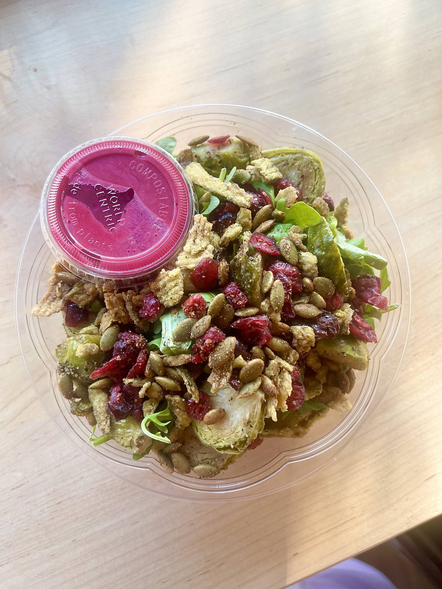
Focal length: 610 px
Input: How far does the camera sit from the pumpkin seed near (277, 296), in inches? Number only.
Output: 10.2
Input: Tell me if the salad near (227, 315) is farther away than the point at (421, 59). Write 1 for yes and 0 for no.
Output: 0
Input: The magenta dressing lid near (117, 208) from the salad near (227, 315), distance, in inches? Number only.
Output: 2.8
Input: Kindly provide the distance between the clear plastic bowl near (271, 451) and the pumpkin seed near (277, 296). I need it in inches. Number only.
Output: 3.5
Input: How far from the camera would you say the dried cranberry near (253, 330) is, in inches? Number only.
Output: 10.2
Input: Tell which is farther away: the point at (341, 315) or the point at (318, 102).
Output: point at (318, 102)
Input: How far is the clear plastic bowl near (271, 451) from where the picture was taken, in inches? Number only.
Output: 11.9
